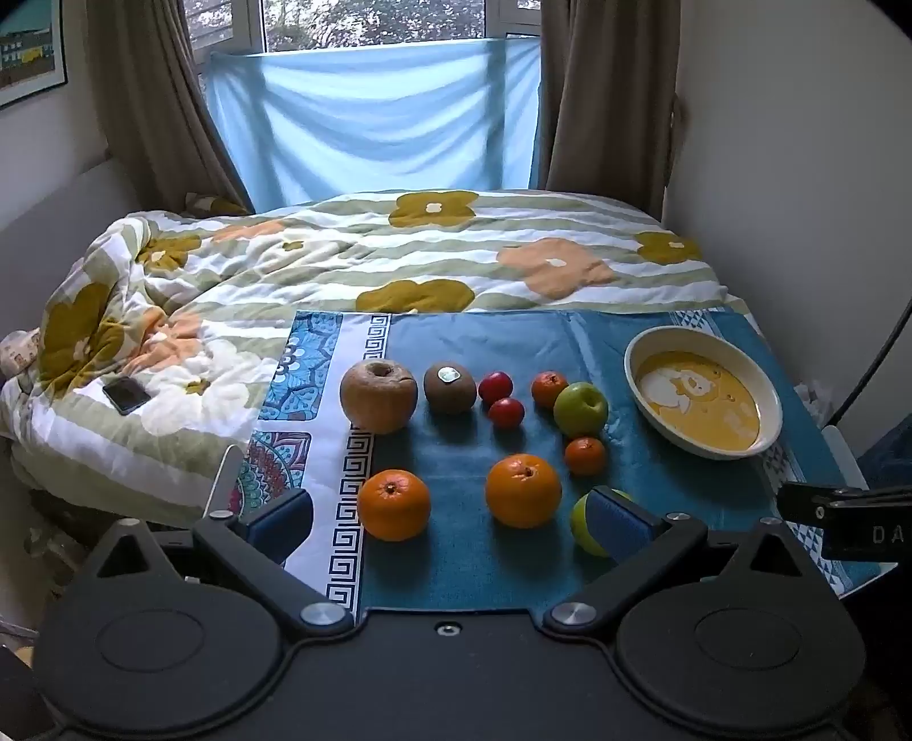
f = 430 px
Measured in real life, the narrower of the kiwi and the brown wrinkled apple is the kiwi.
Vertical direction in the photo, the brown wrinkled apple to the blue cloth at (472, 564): down.
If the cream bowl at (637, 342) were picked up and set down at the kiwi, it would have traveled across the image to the left.
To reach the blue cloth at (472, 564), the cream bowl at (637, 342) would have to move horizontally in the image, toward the left.
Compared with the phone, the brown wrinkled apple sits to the right in the photo.
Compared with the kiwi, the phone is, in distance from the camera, farther.
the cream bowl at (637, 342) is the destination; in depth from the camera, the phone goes closer
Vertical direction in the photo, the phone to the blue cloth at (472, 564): down.
